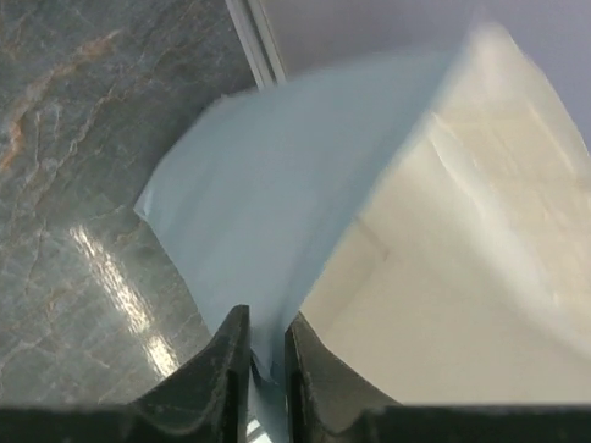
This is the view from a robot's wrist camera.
Query: From the camera, how far is point <369, 387> in cm? No need to be exact. Answer in JSON.
Result: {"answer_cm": 8}
Query: Which sits in front relative to the camera, point <589, 121> or point <191, 403>? Answer in JSON.
Result: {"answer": "point <191, 403>"}
Query: How far into the scene is point <97, 331>, counting from the camera in cm? No need to be exact. Answer in JSON.
Result: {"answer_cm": 35}
